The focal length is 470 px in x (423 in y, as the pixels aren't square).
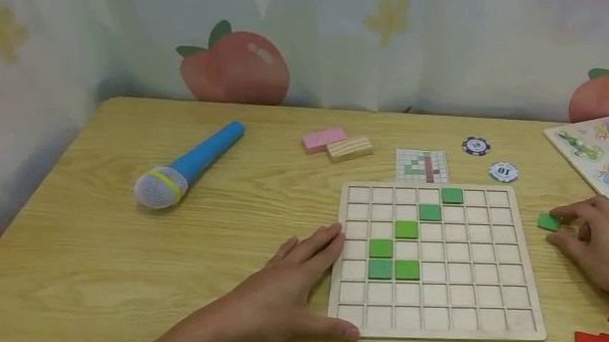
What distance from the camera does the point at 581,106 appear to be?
66.3cm

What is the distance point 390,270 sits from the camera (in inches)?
19.80

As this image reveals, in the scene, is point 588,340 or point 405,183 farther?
point 405,183

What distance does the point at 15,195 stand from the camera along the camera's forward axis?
65.0 cm

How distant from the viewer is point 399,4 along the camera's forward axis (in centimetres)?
57.6

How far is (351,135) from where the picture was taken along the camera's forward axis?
66.4 cm

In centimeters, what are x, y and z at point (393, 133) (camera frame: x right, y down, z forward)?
(12.8, -6.0, 66.5)

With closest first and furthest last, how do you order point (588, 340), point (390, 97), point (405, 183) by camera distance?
1. point (588, 340)
2. point (405, 183)
3. point (390, 97)

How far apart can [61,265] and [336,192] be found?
31.0 cm

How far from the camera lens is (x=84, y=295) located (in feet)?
1.719

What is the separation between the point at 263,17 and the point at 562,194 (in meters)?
0.475

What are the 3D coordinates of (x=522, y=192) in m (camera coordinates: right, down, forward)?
(0.283, 0.030, 0.573)

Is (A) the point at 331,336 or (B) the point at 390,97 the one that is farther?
(B) the point at 390,97

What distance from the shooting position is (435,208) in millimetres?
558

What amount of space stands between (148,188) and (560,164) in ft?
1.718

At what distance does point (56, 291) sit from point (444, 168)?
0.464m

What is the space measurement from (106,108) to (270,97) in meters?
0.233

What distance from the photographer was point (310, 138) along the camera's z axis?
66.1 cm

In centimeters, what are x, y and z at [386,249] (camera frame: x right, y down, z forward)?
(9.3, 9.9, 52.3)

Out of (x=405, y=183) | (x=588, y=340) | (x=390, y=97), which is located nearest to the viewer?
(x=588, y=340)

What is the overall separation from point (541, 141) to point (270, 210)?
1.299ft

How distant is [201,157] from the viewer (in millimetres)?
646

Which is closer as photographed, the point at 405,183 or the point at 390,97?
the point at 405,183
